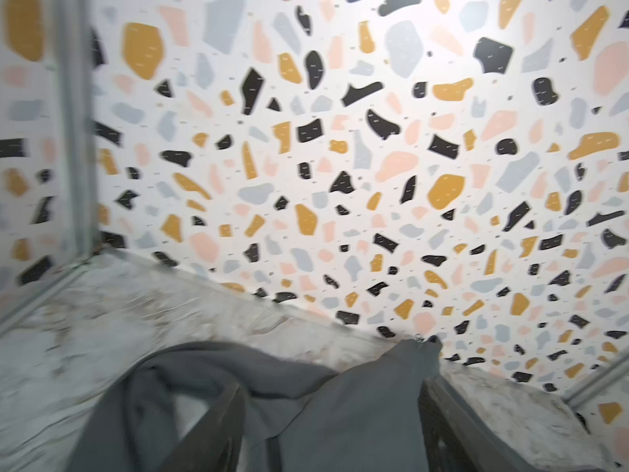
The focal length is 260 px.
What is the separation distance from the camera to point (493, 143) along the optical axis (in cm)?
41.7

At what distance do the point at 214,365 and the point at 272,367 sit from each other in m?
0.085

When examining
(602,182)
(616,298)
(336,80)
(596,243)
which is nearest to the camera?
(336,80)

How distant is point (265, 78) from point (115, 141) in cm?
25.9

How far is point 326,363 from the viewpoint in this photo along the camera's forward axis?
0.475m

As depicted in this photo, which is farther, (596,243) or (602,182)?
(596,243)

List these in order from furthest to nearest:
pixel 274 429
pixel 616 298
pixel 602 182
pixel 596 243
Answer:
pixel 616 298, pixel 596 243, pixel 602 182, pixel 274 429

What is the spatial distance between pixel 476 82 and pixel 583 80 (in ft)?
0.513

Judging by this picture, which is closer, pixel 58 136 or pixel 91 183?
pixel 58 136

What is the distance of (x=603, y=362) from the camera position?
0.603 meters

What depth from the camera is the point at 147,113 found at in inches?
16.75

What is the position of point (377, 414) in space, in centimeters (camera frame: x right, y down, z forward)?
(10.0, 26.4, 39.9)

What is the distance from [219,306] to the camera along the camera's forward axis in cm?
49.5

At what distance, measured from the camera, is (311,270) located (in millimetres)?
540

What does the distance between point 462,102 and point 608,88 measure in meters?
0.213

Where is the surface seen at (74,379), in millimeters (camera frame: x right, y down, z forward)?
(-292, 165, 335)

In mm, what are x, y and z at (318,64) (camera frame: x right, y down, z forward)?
(7, -226, 386)

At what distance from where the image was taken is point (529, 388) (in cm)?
64.0

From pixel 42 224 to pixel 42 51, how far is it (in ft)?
0.739

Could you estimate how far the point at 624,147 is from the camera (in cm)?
40.4

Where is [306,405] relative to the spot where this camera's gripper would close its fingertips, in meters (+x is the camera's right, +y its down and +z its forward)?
(-0.015, 0.175, 0.283)

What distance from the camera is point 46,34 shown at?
359 mm

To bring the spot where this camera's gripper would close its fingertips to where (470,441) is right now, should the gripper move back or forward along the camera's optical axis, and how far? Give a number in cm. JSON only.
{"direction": "back", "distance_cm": 3.1}

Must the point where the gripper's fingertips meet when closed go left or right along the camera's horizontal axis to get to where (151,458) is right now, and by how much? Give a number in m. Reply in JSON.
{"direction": "left", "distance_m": 0.176}

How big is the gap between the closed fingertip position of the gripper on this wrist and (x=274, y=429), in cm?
30.3

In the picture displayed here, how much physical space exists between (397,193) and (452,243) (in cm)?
15.3
